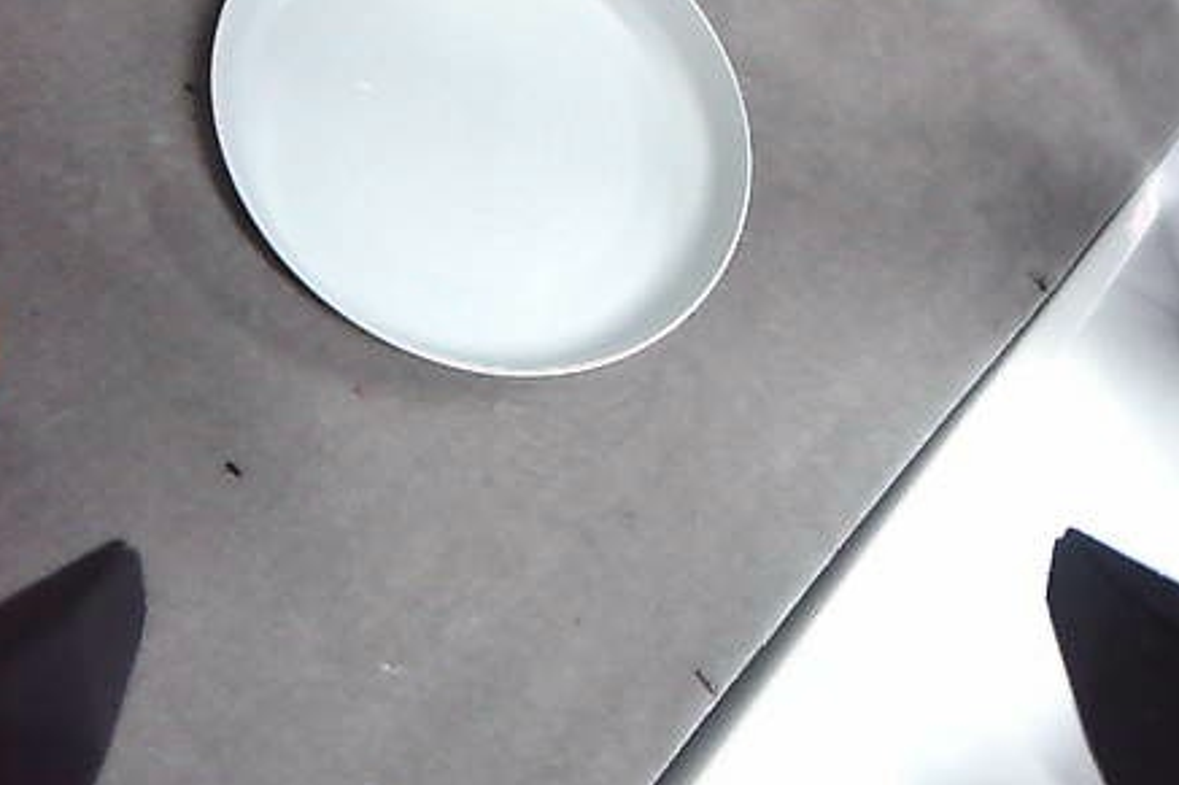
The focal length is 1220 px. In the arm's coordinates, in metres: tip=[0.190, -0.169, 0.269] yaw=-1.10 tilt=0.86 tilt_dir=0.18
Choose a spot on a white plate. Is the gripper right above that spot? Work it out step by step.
White plate: pixel (481, 117)
Spot straight below the gripper: (318, 764)
Error right in the image: about 0.035 m
Error up in the image: about 0.208 m
Image right, in the arm's axes = (cos(yaw), sin(yaw)) = (cos(-1.10), sin(-1.10)) = (0.454, -0.891)
Image up, in the arm's axes = (-sin(yaw), cos(yaw)) = (0.891, 0.454)
Move = error right * image right + error up * image up = 0.035 * (0.454, -0.891) + 0.208 * (0.891, 0.454) = (0.201, 0.063) m
Target = tip + move = (0.190, -0.169) + (0.201, 0.063) = (0.391, -0.106) m
Length of the move = sqrt(0.201^2 + 0.063^2) = 0.211 m
Lined up (within 0.02 m)? 0.211 >= 0.02, so no
